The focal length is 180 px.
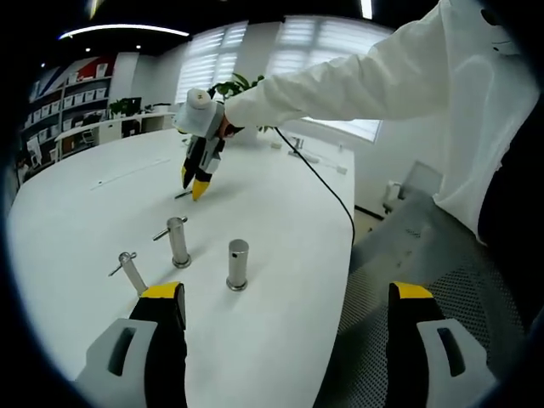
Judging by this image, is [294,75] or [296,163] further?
[296,163]

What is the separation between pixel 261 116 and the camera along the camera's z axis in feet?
0.90

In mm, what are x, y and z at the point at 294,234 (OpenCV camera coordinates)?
(20, 47, 314)

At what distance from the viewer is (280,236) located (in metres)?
0.30

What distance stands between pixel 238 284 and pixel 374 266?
20.8 cm

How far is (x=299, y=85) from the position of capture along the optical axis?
23.2 centimetres

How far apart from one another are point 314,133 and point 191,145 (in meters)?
2.19

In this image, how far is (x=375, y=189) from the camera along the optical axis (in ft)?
7.10

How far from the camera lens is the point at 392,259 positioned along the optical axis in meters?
0.23

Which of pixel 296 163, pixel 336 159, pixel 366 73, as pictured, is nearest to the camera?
pixel 366 73

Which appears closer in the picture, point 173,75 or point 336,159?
point 336,159

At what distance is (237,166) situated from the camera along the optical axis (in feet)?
1.80

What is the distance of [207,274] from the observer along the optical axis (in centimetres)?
20.0

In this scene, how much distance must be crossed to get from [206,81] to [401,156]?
357.6cm

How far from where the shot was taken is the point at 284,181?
0.52m

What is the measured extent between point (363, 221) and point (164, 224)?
2.21 metres

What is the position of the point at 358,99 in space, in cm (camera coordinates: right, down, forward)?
(11.4, -16.5, 22.1)

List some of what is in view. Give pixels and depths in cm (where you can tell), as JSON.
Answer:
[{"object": "mesh chair", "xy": [399, 246]}, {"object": "pins", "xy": [177, 242], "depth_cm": 17.8}]
